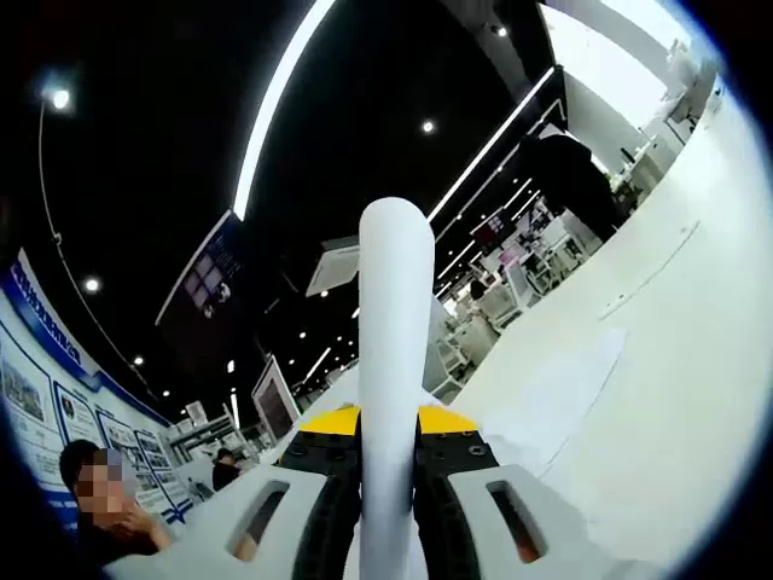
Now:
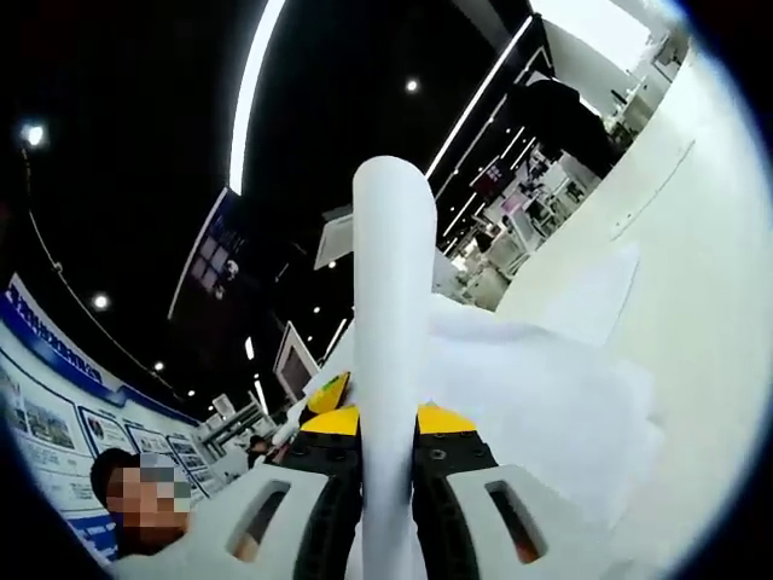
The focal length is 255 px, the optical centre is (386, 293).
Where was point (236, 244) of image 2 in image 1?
[231, 269]
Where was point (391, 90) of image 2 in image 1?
[407, 127]
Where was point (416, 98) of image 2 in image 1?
[430, 139]
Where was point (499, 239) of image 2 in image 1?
[492, 289]
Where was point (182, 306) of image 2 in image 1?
[171, 316]
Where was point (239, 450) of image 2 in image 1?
[207, 458]
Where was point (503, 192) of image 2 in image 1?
[501, 244]
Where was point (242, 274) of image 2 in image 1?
[233, 298]
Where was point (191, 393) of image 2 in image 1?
[166, 393]
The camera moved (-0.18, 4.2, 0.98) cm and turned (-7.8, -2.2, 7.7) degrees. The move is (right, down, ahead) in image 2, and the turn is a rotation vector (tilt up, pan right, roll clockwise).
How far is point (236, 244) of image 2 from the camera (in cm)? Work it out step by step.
In image 1: (231, 269)
Lens distortion: too large to triangulate
Depth ≈ 66.6 cm
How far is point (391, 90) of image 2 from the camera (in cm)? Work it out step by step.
In image 1: (407, 127)
Lens distortion: too large to triangulate
Depth ≈ 235.0 cm
